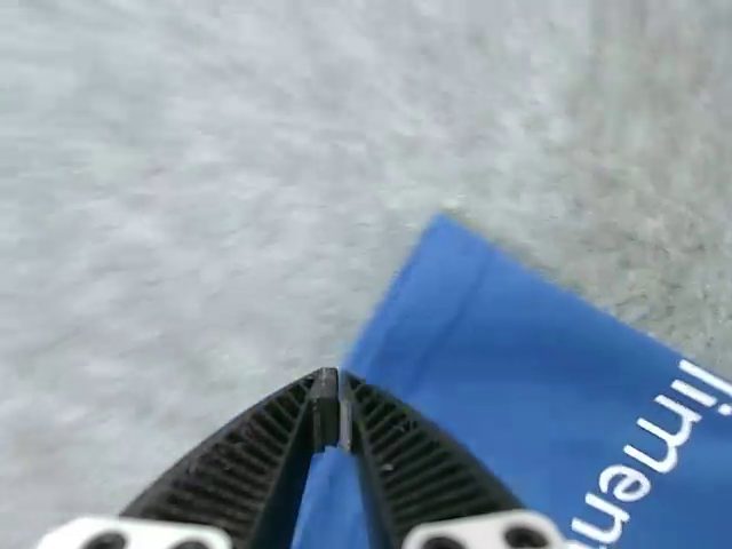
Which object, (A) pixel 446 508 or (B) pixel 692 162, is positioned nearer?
(A) pixel 446 508

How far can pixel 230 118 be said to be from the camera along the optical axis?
0.493 ft

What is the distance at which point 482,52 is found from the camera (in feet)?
0.479

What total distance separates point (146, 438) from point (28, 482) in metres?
0.042

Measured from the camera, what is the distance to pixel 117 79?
14.9cm

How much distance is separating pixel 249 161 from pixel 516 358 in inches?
3.74

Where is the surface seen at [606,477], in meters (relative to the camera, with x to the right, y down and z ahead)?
(0.073, 0.061, 0.152)

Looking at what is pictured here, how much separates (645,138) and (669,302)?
48mm

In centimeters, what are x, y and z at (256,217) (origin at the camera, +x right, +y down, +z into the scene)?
(-2.9, -1.5, 15.3)

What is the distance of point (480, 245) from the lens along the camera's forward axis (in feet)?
0.488

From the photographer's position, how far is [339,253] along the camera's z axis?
0.154 meters

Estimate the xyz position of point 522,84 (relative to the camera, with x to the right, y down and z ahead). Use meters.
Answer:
(0.047, -0.052, 0.147)

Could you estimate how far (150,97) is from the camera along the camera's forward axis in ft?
0.492

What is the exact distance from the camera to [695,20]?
143 mm

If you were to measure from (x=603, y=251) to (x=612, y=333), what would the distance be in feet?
0.079

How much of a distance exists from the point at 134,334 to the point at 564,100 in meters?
0.143

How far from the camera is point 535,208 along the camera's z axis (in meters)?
0.152

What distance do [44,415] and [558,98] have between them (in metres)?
0.181

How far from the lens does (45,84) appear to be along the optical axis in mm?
149

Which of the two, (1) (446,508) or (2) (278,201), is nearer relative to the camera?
(1) (446,508)
